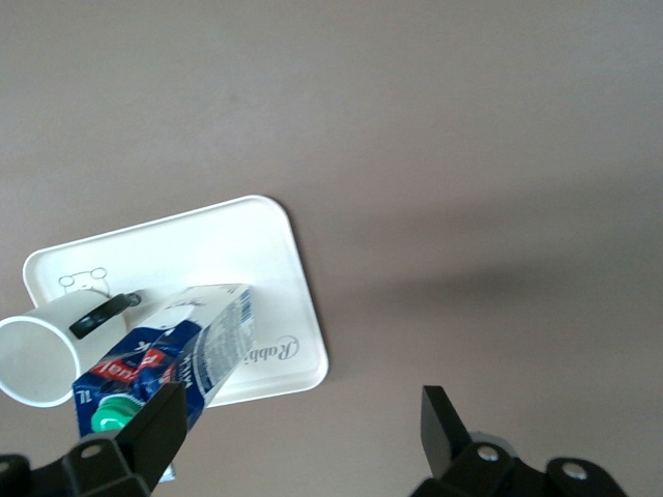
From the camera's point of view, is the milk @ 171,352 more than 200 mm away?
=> Yes
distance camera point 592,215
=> Roughly 377 mm
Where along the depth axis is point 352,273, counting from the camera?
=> Roughly 415 mm
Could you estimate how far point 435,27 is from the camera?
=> Roughly 351 mm
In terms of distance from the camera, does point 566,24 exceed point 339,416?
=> No
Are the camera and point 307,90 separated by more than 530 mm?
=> No
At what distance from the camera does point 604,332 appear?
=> Roughly 403 mm
